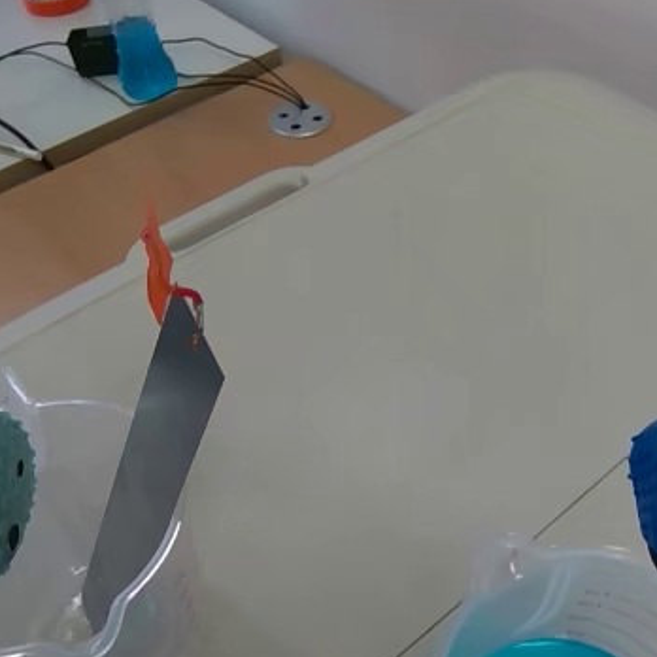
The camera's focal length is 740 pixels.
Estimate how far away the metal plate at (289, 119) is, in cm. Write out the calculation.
Actual size ≈ 7.3 cm
Edge pixels: (270, 119), (331, 119)
Size in the image = 331 - 270 = 61 px
Depth = focal length * actual size / size in the image = 740 * 7.3 / 61 = 88.6 cm
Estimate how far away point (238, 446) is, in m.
0.340
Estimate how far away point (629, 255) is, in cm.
40.7
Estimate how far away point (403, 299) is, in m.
0.392
